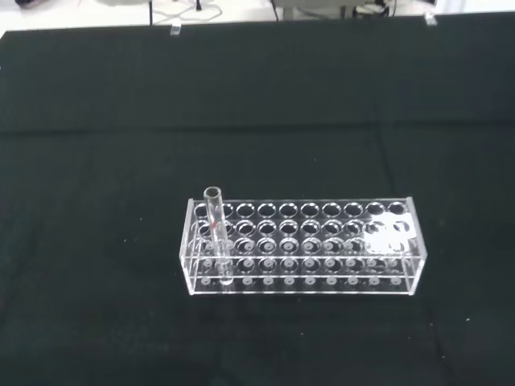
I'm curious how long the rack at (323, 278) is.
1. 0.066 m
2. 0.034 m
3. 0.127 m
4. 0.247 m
4.
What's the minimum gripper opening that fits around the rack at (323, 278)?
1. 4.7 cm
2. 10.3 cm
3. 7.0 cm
2.
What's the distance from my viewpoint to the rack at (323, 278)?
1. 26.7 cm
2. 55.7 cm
2.
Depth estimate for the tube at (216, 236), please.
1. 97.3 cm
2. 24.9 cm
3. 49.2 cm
3.
